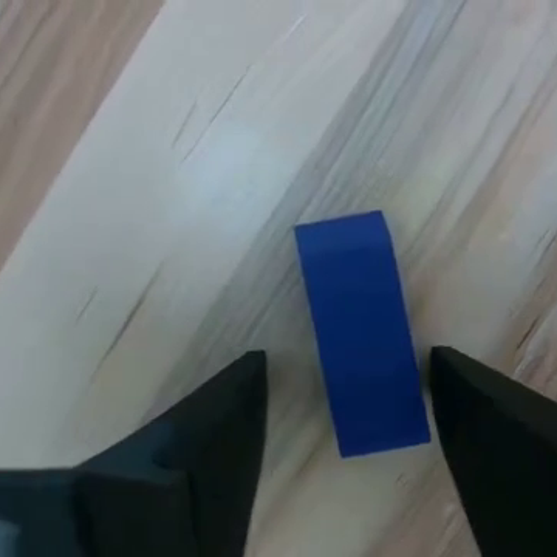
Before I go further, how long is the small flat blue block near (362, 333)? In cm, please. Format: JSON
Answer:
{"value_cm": 4.8}
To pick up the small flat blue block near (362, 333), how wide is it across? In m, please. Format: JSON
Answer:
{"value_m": 0.018}
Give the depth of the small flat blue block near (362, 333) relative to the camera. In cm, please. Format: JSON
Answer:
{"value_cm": 10.0}
